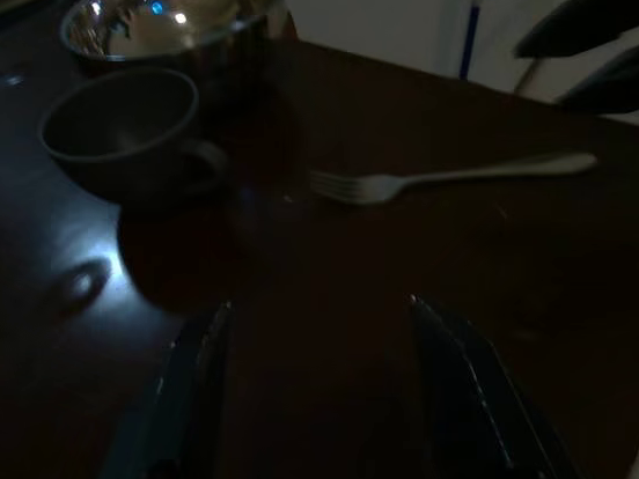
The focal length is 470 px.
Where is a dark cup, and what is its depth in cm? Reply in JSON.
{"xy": [123, 131], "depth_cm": 33.4}
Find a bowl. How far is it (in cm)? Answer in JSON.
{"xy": [207, 46], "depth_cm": 32.0}
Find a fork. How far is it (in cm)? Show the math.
Pixel: (374, 189)
Opposite edges: (313, 189), (584, 170)
Size in pixels = √((584 − 313)² + (189 − 170)²) = 272 px
True size ≈ 16.7 cm
Depth = focal length × true size / size in pixels = 470 × 16.7 / 272 = 28.9 cm
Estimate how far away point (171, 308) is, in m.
0.258
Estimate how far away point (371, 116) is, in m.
0.356
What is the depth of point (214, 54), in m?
0.327
